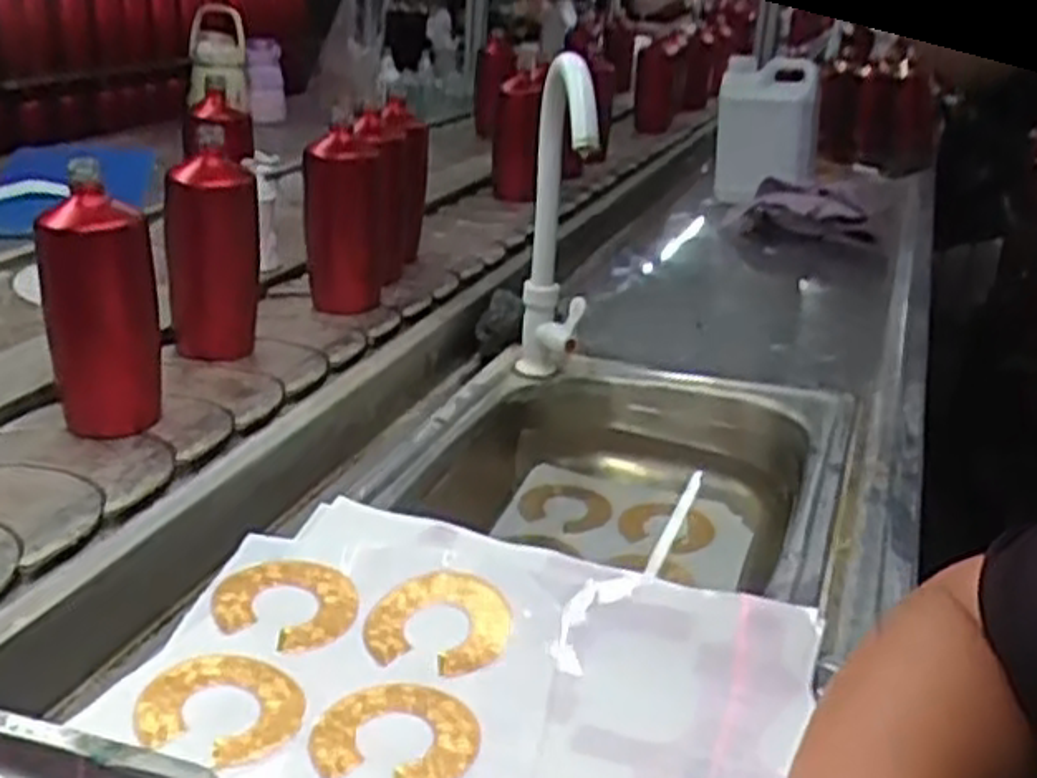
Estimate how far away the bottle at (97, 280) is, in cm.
87.2
